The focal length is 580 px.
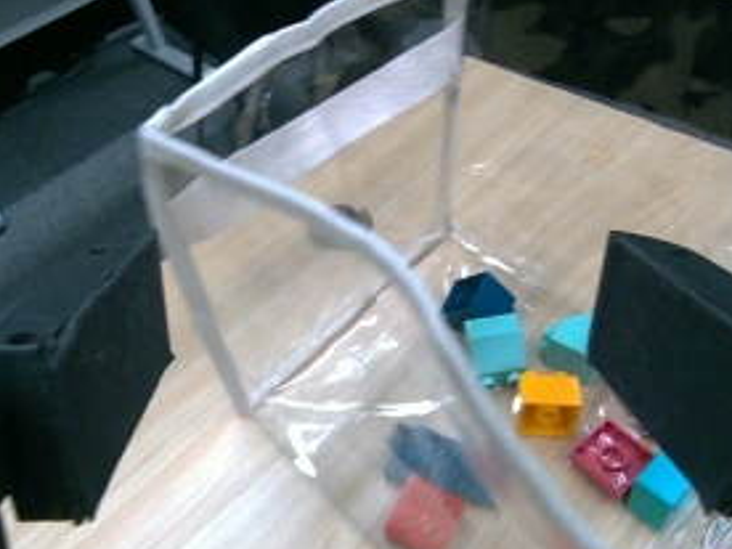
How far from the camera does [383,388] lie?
1.176 ft

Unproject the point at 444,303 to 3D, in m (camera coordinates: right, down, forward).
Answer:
(0.051, 0.019, 0.378)

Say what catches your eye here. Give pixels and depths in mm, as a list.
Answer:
- teal brick [497,343]: 337 mm
- orange brick [550,404]: 307 mm
- red brick [425,515]: 288 mm

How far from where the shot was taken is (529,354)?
36.4 centimetres

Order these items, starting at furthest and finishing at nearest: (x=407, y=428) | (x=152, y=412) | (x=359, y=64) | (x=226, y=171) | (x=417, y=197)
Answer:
(x=417, y=197)
(x=152, y=412)
(x=407, y=428)
(x=359, y=64)
(x=226, y=171)

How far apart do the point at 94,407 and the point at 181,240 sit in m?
0.166

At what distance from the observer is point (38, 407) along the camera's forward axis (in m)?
0.066

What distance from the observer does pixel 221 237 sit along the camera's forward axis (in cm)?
27.4

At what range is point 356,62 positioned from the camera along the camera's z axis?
0.896 ft

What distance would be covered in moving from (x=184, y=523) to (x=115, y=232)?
4.241 feet

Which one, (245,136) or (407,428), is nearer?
(245,136)

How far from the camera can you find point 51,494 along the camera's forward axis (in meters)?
0.070

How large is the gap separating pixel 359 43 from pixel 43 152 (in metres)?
1.777

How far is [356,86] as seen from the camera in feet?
0.929

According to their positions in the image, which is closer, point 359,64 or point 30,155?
point 359,64

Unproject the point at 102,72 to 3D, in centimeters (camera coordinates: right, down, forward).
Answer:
(-92.0, -70.1, 197.8)

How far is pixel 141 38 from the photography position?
2.027 m

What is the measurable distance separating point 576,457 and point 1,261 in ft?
5.071
